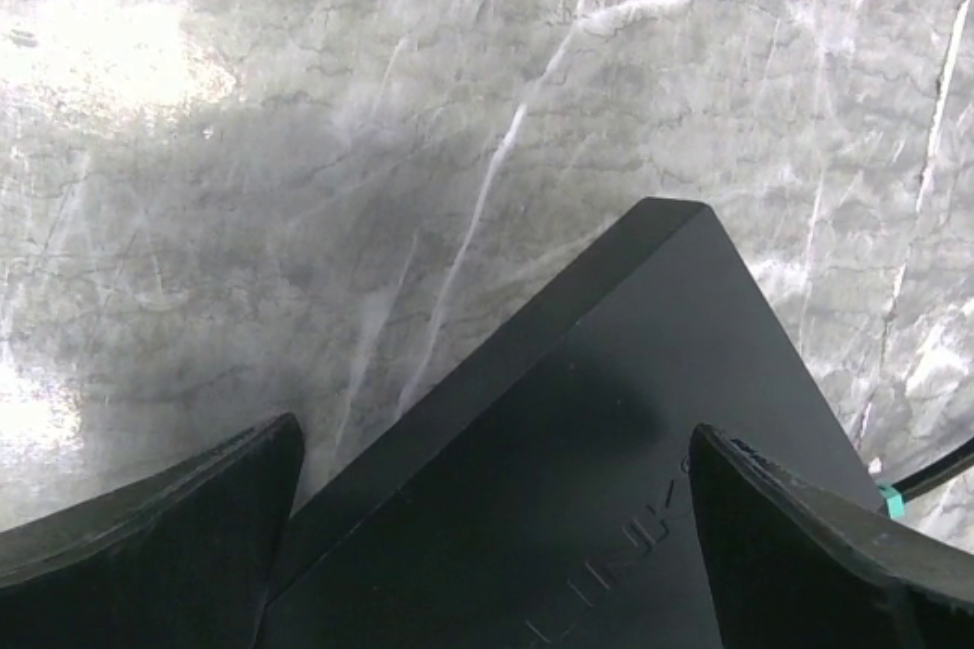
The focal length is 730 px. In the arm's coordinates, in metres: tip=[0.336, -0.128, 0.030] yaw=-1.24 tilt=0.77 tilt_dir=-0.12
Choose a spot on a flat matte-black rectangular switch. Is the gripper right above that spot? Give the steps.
Flat matte-black rectangular switch: pixel (559, 534)
Going straight down, the gripper lands at: (489, 437)
Offset right in the picture ≈ 0.014 m
Offset up in the picture ≈ -0.021 m
Picture right, in the arm's axes = (cos(yaw), sin(yaw)) = (cos(-1.24), sin(-1.24)) = (0.325, -0.946)
Picture up, in the arm's axes = (-sin(yaw), cos(yaw)) = (0.946, 0.325)
Move = offset right * picture right + offset up * picture up = 0.014 * (0.325, -0.946) + (-0.021) * (0.946, 0.325) = (-0.015, -0.020) m
Target = tip + move = (0.336, -0.128) + (-0.015, -0.020) = (0.321, -0.148) m
Length of the move = sqrt((-0.015)^2 + (-0.020)^2) = 0.025 m
Lined up (within 0.02 m)? 0.025 >= 0.02, so no
